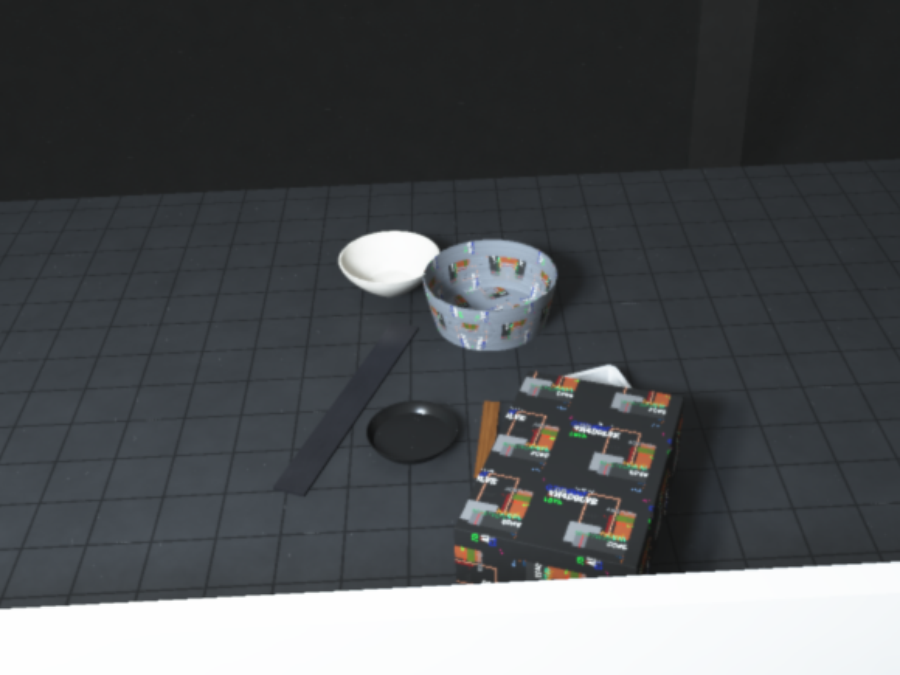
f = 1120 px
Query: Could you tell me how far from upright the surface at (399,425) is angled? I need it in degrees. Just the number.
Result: 90
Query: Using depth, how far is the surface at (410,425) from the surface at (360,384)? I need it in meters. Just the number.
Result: 0.092
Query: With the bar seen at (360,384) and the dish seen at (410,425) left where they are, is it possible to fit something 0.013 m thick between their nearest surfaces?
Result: yes
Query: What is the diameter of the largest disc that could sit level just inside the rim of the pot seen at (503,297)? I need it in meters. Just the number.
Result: 0.151
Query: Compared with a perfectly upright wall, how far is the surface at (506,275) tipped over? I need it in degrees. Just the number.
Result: 13
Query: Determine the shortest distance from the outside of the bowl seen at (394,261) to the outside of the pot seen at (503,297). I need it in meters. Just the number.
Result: 0.006
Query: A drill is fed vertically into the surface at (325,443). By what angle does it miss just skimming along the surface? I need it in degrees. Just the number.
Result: 90
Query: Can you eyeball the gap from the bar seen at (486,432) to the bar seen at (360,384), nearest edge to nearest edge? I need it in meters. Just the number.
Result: 0.118
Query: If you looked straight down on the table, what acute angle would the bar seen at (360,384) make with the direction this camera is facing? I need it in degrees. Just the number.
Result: 22
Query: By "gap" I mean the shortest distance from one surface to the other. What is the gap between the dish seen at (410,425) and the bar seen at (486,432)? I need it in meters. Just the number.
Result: 0.024
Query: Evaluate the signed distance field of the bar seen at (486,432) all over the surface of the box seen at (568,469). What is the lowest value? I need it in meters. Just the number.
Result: 0.017
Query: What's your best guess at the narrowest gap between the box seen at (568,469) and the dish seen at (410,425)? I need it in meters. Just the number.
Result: 0.065
